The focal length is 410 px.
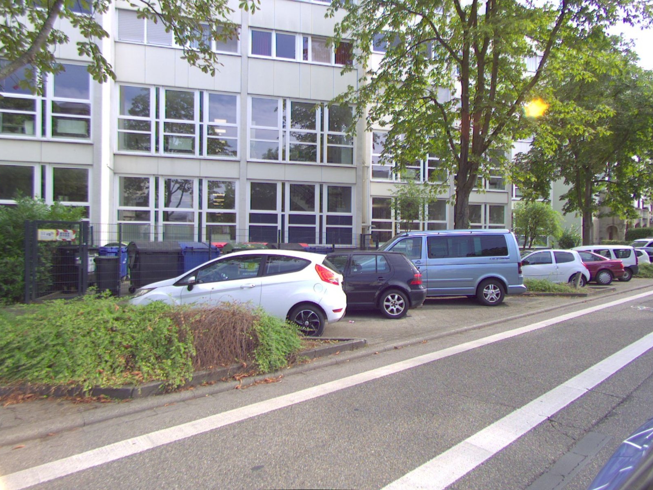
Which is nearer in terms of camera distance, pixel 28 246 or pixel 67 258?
pixel 28 246

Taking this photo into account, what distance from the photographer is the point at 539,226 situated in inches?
1223

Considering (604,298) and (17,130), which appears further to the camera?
(17,130)

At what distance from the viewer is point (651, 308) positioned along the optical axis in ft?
33.9

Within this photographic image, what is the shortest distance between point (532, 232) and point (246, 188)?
21573 mm

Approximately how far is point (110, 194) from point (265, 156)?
340 inches

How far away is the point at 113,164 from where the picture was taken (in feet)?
54.0

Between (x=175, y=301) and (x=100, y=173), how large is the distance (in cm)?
1182

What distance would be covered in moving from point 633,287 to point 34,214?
19505 mm

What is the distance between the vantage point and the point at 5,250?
9361 millimetres

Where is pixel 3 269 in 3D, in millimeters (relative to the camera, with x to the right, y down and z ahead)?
(-7336, 536, 8944)

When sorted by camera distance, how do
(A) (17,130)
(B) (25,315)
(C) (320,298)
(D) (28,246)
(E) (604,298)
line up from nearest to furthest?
(B) (25,315), (C) (320,298), (D) (28,246), (E) (604,298), (A) (17,130)

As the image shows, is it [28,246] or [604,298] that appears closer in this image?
[28,246]

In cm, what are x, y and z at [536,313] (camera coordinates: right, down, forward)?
(481, 150, 947)

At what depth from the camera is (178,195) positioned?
2194 cm

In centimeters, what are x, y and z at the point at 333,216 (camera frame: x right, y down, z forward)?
(31, -128, 1907)

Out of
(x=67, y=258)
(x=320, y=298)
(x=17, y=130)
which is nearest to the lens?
(x=320, y=298)

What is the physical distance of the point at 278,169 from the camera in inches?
719

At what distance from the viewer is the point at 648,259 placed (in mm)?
23864

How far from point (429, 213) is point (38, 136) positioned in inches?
777

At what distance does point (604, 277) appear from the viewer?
1711 cm

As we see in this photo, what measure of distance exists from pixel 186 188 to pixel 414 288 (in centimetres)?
1685

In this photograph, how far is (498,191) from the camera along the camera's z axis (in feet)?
91.0
